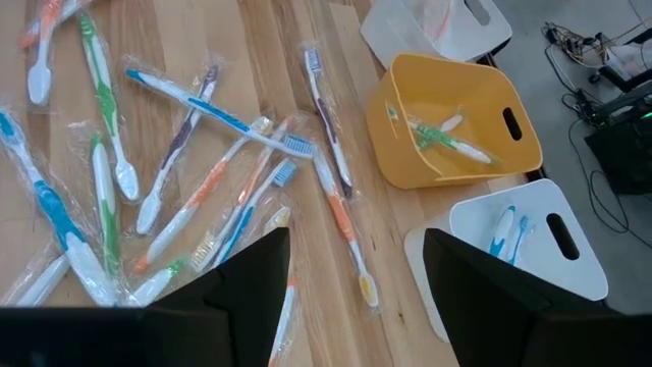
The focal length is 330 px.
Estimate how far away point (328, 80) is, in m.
0.41
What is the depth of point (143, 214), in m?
0.26
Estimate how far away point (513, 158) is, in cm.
42.1
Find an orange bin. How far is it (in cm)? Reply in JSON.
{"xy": [431, 86], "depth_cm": 42.3}
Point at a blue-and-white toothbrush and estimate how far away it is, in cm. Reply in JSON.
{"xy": [166, 87], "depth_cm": 29.8}
